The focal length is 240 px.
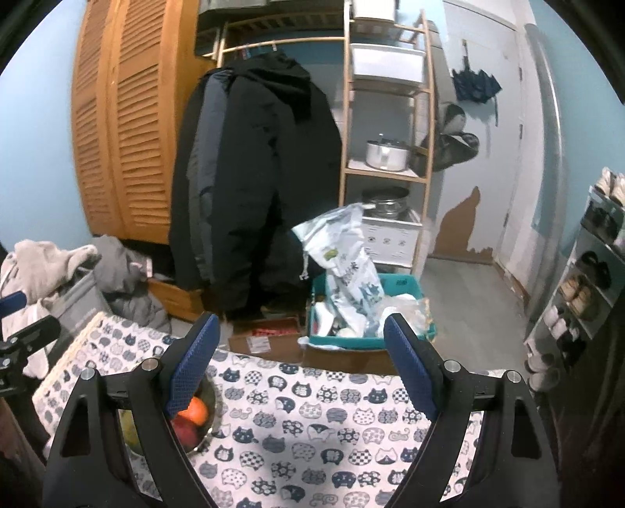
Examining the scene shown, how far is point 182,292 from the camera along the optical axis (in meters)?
0.920

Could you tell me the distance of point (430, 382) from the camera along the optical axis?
2.48 inches

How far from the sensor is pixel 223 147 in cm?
55.7

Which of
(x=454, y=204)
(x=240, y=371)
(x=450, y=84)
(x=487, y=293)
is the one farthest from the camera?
(x=454, y=204)

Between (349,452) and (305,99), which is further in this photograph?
(305,99)

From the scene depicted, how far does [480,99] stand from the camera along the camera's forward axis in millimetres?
922

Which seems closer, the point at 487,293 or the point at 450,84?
the point at 450,84

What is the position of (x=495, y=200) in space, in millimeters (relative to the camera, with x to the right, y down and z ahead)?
(1394, -378, 1293)

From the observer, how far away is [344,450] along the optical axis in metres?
0.315

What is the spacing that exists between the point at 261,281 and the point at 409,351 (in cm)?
71.5

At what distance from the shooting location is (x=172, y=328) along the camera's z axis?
1.002m

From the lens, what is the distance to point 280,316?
3.076 ft

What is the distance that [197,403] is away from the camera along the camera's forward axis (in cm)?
34.7

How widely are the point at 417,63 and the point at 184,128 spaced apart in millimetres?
726

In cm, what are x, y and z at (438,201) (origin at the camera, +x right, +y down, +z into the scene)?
(64.5, -24.1, 99.2)

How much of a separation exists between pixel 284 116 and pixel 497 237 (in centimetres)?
177.4

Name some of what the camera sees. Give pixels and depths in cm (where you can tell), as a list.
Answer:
- shoe rack [586,281]
- bowl [210,404]: 36.0 cm
- cloth [313,422]: 36.4 cm

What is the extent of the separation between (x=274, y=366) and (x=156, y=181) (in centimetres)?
70.2
